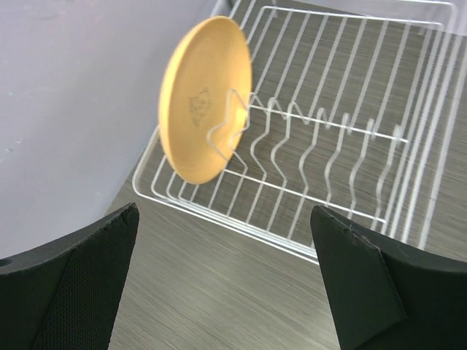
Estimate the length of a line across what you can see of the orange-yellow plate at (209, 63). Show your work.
Actual size ≈ 19.2 cm
Edges: (191, 183), (217, 16)
Apparent size = √((217 − 191)² + (183 − 16)²) = 169 px
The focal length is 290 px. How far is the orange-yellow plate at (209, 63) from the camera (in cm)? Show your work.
Depth = focal length × actual size ÷ apparent size = 290 × 19.2 ÷ 169 = 32.9 cm
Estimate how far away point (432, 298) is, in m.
0.063
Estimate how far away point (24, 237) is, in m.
0.388
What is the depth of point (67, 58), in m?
0.342
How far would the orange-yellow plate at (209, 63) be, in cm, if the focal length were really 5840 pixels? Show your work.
Depth = focal length × actual size ÷ apparent size = 5840 × 19.2 ÷ 169 = 663.5 cm
